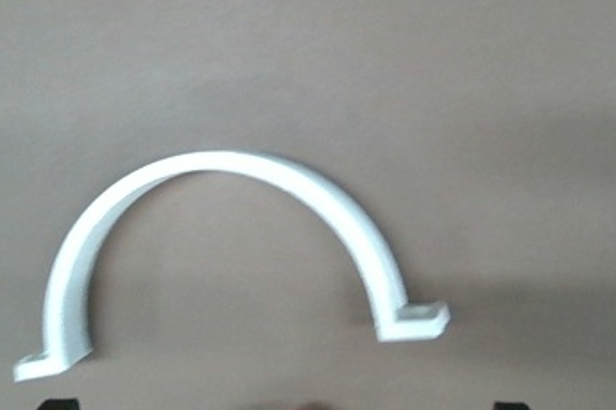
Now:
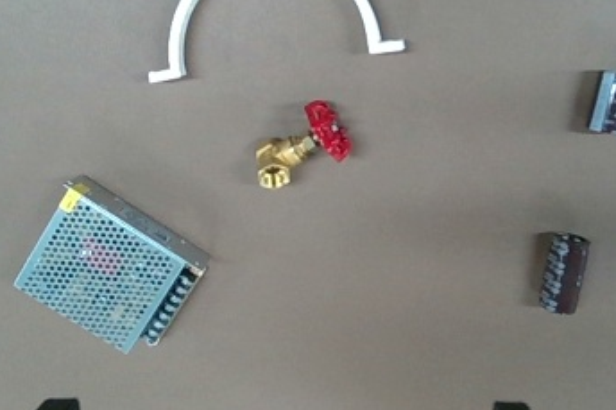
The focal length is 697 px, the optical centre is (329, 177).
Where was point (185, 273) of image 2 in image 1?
out of view
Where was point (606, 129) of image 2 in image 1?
out of view
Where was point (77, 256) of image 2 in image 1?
out of view
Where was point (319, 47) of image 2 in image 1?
[300, 312]
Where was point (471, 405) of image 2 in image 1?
out of view
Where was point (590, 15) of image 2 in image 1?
out of view
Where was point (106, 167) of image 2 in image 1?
out of view
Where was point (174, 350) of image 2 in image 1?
out of view
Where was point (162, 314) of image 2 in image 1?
out of view
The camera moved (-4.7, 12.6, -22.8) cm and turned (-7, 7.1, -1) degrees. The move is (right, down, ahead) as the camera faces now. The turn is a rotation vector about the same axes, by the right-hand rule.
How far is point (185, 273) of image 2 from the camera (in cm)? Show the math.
Same point in image 1: out of view, so can't triangulate
Estimated depth ≈ 57.3 cm
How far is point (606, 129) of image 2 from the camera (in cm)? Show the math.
Same point in image 1: out of view, so can't triangulate
Estimated depth ≈ 53.1 cm
